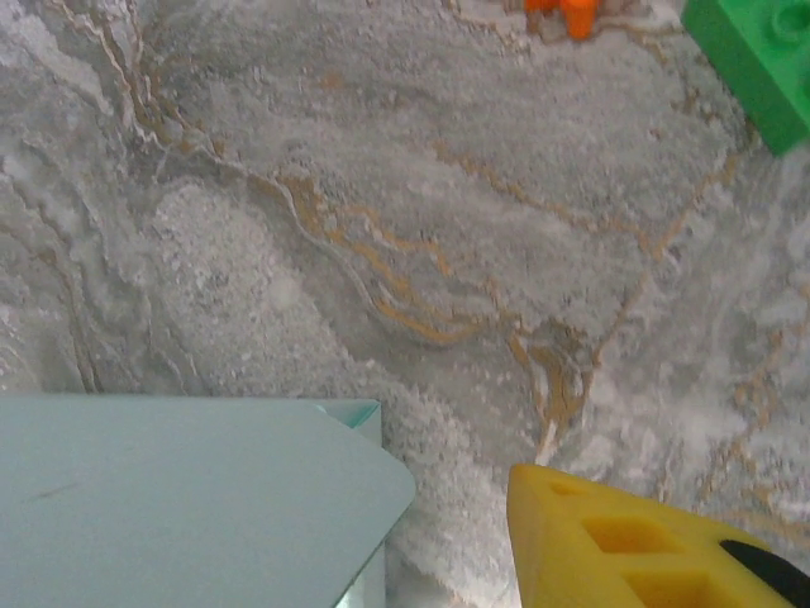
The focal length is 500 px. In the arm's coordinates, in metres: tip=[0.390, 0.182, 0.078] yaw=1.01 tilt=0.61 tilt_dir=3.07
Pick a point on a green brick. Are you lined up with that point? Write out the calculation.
Green brick: pixel (754, 41)
Spot straight below the gripper: (472, 436)
Gap right in the image: about 0.074 m
Gap up in the image: about 0.097 m
Image right, in the arm's axes = (cos(yaw), sin(yaw)) = (cos(1.01), sin(1.01)) = (0.532, 0.847)
Image up, in the arm's axes = (-sin(yaw), cos(yaw)) = (-0.847, 0.532)
Move = gap right * image right + gap up * image up = 0.074 * (0.532, 0.847) + 0.097 * (-0.847, 0.532) = (-0.043, 0.114) m
New position = tip + move = (0.390, 0.182) + (-0.043, 0.114) = (0.347, 0.296) m
Length of the move = sqrt((-0.043)^2 + 0.114^2) = 0.122 m
Lined up (within 0.02 m)? 0.122 >= 0.02, so no
